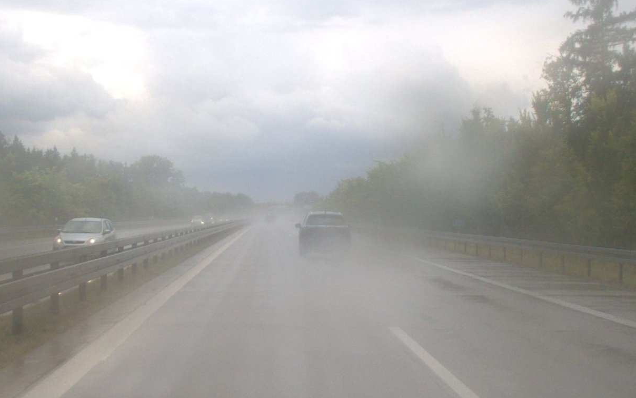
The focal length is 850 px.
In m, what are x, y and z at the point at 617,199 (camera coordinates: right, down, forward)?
(9.89, 0.01, 28.41)

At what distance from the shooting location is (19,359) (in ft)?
29.5

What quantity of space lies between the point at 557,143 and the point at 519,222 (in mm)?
4551

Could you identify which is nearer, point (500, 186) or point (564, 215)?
point (564, 215)

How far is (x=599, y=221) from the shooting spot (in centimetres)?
3140

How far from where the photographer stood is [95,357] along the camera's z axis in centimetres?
896

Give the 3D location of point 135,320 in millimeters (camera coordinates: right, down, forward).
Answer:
(-2611, 1655, 12072)

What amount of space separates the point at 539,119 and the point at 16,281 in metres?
31.0

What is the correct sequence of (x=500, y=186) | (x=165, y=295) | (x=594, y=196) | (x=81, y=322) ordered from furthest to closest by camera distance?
(x=500, y=186) → (x=594, y=196) → (x=165, y=295) → (x=81, y=322)

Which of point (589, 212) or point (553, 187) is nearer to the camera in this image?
point (589, 212)

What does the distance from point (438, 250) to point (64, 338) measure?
32.7m

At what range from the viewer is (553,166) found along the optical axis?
3520 centimetres

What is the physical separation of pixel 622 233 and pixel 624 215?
65 centimetres

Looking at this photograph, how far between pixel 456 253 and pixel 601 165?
12736 mm

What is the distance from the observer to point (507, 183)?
4051 cm

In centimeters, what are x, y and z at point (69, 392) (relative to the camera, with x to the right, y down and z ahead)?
(-213, 158, 722)

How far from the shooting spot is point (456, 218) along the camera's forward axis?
41.8m

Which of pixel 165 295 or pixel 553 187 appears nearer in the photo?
pixel 165 295

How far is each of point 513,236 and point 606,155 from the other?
11.8 metres

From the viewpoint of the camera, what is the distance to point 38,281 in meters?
10.5

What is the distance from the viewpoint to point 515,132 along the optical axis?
38262 mm

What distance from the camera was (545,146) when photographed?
121 ft

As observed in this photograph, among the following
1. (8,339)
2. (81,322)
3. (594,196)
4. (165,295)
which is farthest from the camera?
(594,196)
